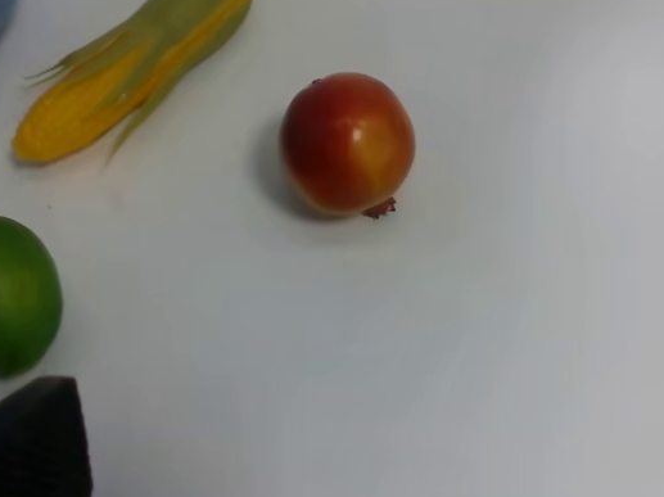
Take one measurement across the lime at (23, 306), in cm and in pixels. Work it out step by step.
Physical size ≈ 7.1 cm
Edges: (23, 225), (23, 371)
Size in pixels = 371 − 225 = 146 px
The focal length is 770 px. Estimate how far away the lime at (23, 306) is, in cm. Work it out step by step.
Distance = focal length × physical size / size in pixels = 770 × 7.1 / 146 = 37.4 cm
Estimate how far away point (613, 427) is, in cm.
40.1
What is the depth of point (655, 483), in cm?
38.8
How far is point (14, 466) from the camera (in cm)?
9.7
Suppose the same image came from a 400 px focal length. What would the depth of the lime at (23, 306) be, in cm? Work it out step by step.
Distance = focal length × physical size / size in pixels = 400 × 7.1 / 146 = 19.5 cm
